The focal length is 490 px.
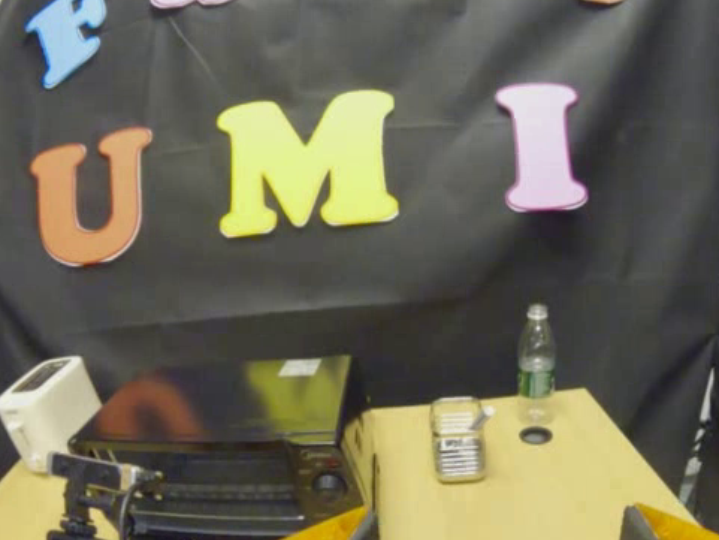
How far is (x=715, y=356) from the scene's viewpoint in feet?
2.96

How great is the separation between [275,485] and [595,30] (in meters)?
1.14

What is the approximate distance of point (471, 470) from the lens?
1.913 ft

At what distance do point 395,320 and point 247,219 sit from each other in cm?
38.1

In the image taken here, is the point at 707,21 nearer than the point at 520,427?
No

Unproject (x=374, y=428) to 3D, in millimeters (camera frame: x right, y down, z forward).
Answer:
(17, 300, 766)

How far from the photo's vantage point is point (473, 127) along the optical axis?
2.962 feet

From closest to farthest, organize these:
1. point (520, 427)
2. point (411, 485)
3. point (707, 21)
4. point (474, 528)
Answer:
point (474, 528), point (411, 485), point (520, 427), point (707, 21)

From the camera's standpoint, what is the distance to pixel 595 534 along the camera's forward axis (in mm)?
418

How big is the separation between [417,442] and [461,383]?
28.3 centimetres

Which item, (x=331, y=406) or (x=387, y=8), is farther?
(x=387, y=8)

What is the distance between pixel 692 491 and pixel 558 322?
2.431 feet

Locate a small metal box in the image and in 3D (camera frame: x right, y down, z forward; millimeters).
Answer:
(459, 456), at (130, 294, 605)

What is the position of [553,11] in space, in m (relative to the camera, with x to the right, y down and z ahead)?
(0.371, -0.680, 0.861)

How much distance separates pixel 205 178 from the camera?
3.065 ft

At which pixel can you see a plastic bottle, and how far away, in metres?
(538,349), 0.722 metres

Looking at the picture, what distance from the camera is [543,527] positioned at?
0.46 meters

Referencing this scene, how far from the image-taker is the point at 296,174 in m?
0.93

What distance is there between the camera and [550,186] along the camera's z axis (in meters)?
0.89
